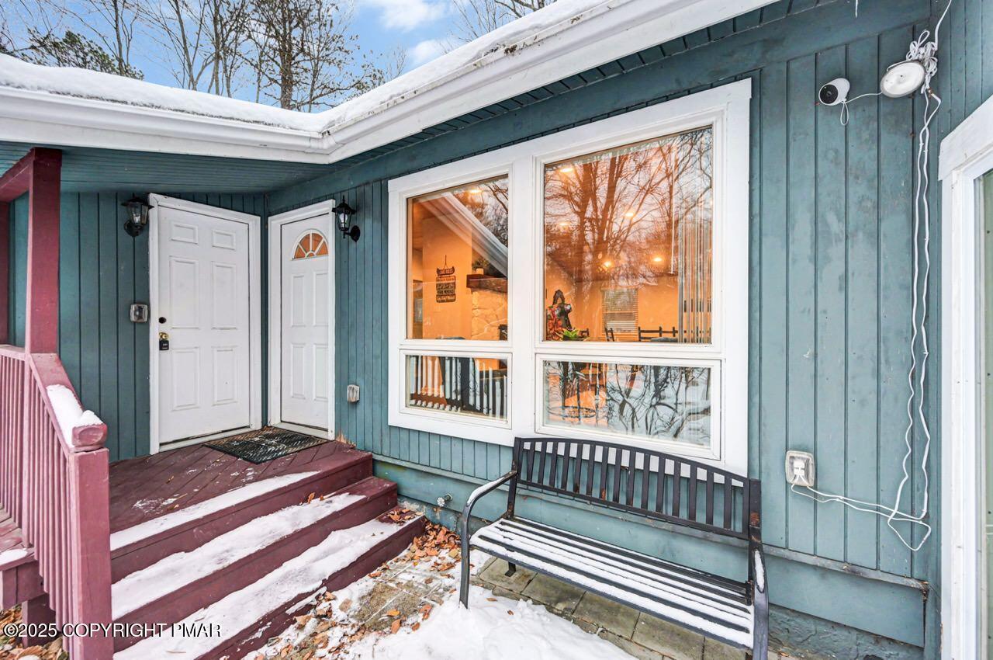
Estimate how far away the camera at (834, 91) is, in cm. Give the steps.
Edges: (818, 91), (849, 91)
True size: about 12.6 cm
Size in the image = 849 - 818 = 31 px
Focal length: about 390 px
Distance from the camera = focal length * true size / size in the image = 390 * 12.6 / 31 = 158.5 cm
